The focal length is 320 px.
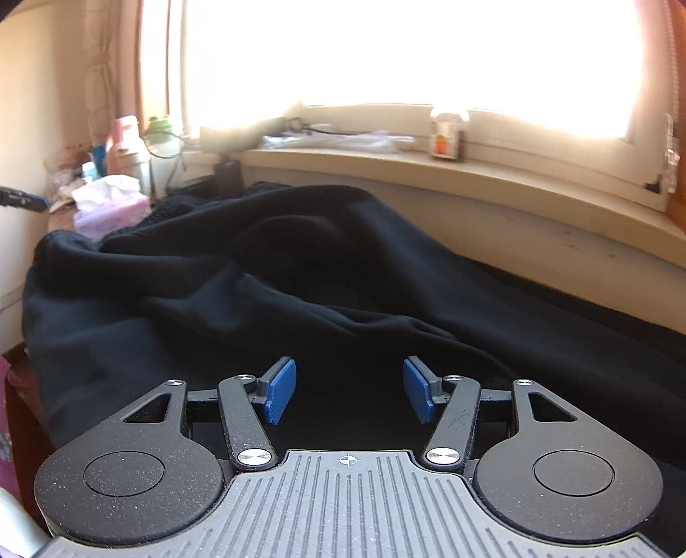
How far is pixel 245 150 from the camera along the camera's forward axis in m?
0.534

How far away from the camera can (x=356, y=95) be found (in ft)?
1.746

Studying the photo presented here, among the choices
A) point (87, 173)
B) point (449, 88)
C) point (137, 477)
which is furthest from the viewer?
point (87, 173)

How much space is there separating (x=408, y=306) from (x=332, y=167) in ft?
0.889

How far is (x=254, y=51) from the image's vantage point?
661mm

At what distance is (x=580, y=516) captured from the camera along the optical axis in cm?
3.4

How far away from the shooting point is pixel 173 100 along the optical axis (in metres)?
0.954

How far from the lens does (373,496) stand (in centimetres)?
4.6

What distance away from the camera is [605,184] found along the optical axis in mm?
321

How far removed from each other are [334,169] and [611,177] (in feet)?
1.301

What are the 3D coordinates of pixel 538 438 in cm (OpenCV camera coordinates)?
(4.1, 3.2, 5.7)

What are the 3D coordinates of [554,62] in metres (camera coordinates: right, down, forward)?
(0.298, -0.336, 0.313)

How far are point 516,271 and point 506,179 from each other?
0.122m

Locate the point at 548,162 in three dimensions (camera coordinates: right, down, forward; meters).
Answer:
(0.275, -0.180, 0.365)

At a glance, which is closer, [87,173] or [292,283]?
[292,283]

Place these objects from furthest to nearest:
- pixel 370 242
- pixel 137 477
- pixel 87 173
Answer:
pixel 87 173 > pixel 370 242 > pixel 137 477

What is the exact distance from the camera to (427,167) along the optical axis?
350 millimetres

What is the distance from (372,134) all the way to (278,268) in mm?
292

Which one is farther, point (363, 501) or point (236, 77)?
point (236, 77)

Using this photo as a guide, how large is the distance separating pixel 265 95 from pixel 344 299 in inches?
27.54

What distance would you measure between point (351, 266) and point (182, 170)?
0.621 m

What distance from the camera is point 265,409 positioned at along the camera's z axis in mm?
86

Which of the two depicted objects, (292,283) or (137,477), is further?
(292,283)
